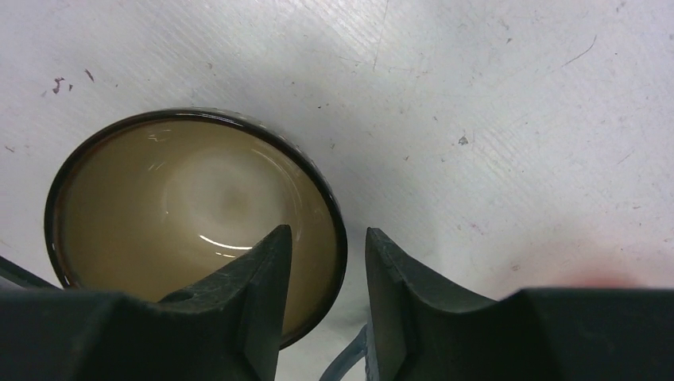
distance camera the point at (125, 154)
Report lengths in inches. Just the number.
5.5
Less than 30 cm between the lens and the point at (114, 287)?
yes
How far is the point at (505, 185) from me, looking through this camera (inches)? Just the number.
7.6
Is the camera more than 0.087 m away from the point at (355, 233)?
yes
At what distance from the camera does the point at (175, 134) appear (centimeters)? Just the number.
14.8
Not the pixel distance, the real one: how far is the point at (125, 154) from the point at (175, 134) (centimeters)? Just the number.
2.1
